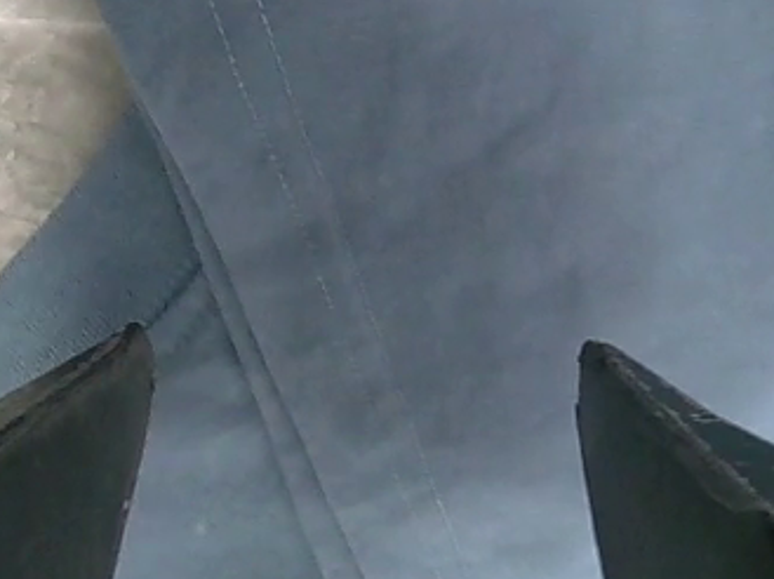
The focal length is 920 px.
How far away does the blue-grey cloth located at column 761, row 95 sit from the point where this was shot? Round it. 6 in
Is the pointing axis of your fingers within 1.8 in of the blue-grey cloth located at column 761, row 95? Return a boolean. false
